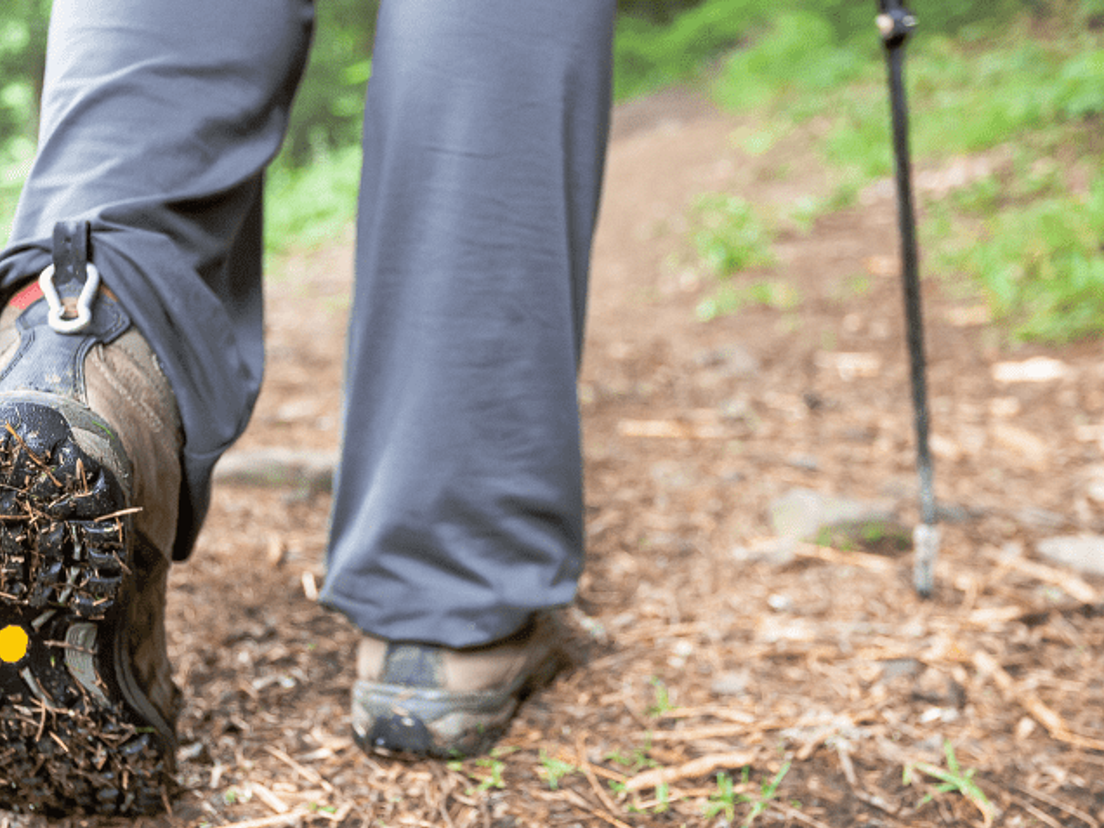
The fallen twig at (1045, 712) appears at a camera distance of 68.2 cm.
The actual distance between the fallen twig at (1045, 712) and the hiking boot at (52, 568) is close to 54.0 cm.
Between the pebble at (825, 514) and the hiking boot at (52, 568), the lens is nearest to the hiking boot.
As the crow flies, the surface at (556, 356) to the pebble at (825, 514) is 38.6 cm.
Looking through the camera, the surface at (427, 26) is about 59.0 cm away.
